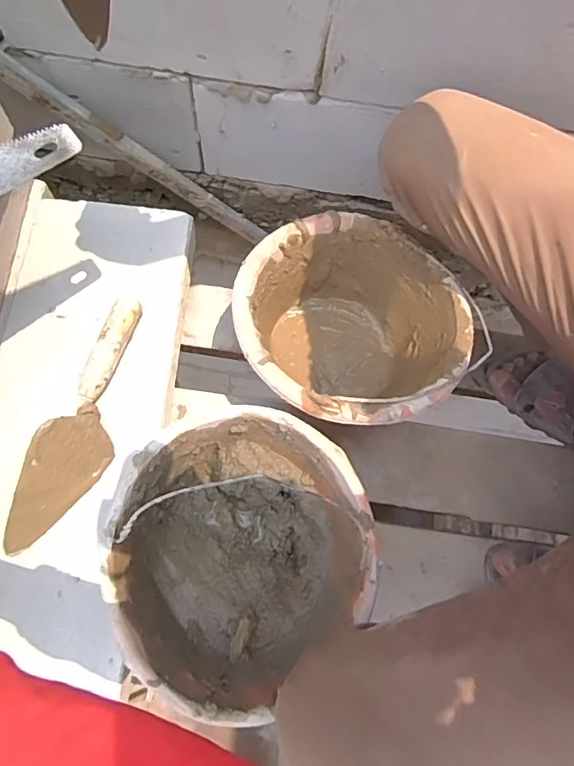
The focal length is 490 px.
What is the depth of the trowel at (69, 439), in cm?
52.4
